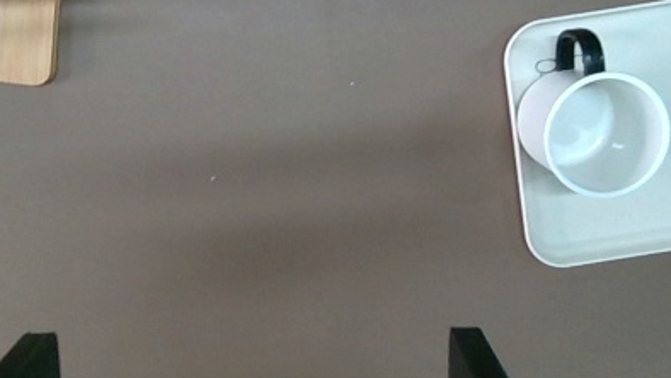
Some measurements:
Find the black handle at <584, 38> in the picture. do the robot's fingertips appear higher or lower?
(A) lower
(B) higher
A
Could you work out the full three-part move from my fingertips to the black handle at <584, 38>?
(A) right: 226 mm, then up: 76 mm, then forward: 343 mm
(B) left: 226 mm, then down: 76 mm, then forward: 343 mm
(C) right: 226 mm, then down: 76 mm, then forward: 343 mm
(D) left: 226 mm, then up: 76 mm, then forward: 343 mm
A
